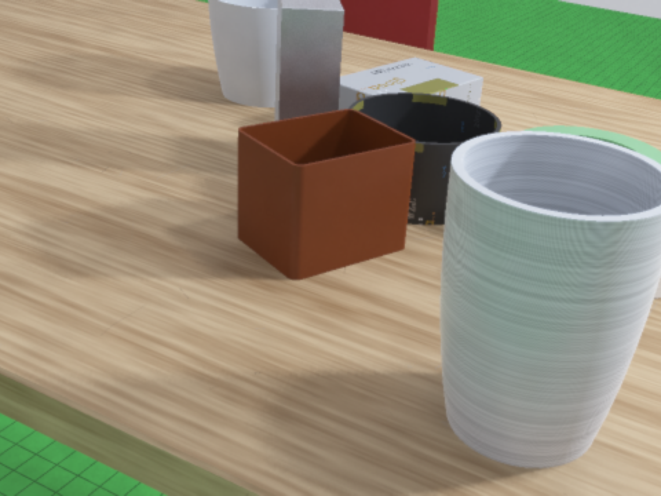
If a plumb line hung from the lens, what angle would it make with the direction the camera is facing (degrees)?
63
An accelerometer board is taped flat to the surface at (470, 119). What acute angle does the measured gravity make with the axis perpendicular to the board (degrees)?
89
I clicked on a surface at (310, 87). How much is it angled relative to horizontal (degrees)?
90
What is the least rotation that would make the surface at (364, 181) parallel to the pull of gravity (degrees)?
0
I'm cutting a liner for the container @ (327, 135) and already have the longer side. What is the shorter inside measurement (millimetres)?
67
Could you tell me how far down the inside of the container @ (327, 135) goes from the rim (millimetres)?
72
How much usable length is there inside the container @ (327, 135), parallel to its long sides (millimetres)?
86
